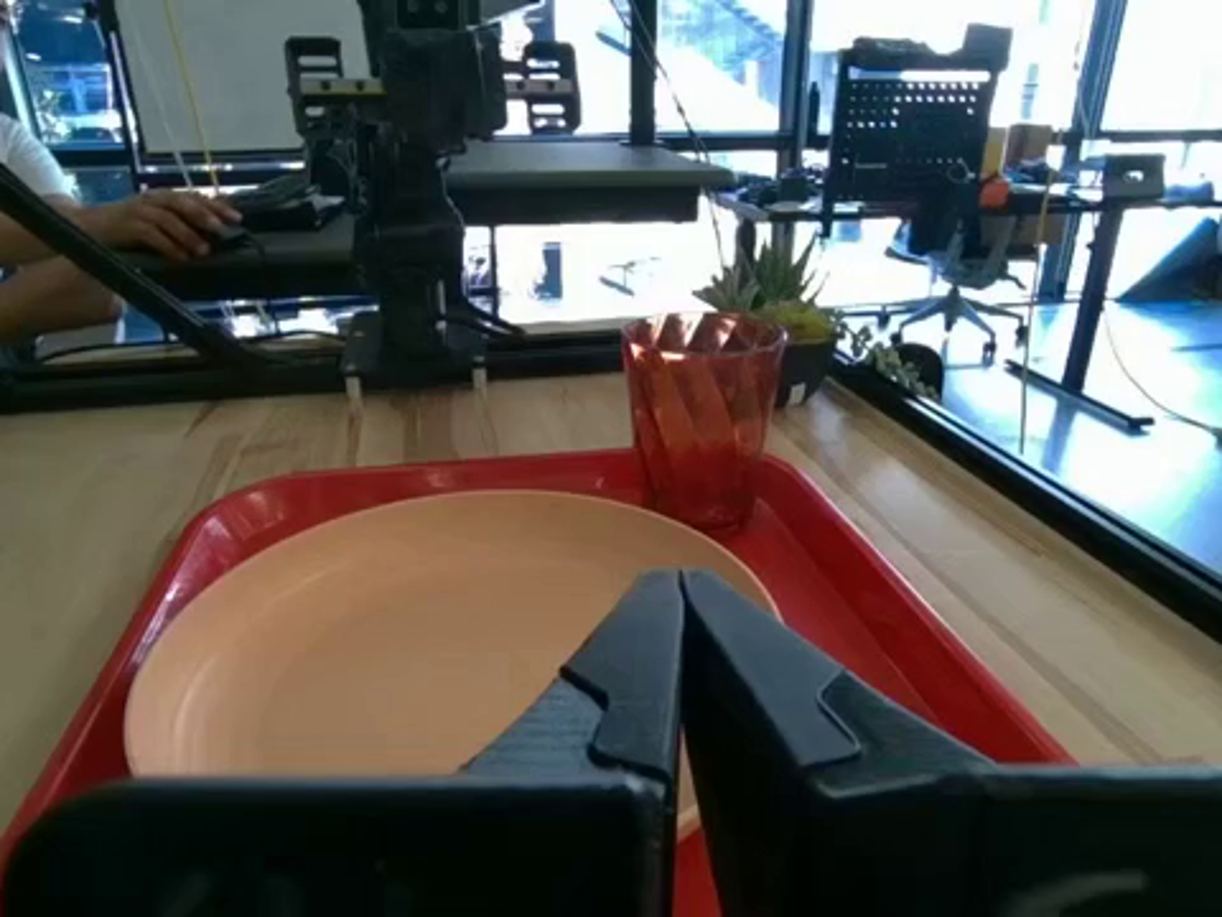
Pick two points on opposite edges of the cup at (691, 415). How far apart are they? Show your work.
Physical span ≈ 7.8 cm
Endpoints: (633, 404), (765, 431)
Span in the image = √((765 - 633)² + (431 - 404)²) = 135 px
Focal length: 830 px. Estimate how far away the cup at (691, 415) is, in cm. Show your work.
Depth = focal length · physical span / span in the image = 830 · 7.8 / 135 = 48.0 cm
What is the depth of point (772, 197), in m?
2.607
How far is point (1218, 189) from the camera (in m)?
4.193
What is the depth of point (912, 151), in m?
2.401
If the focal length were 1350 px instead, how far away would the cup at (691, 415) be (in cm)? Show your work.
Depth = focal length · physical span / span in the image = 1350 · 7.8 / 135 = 78.0 cm
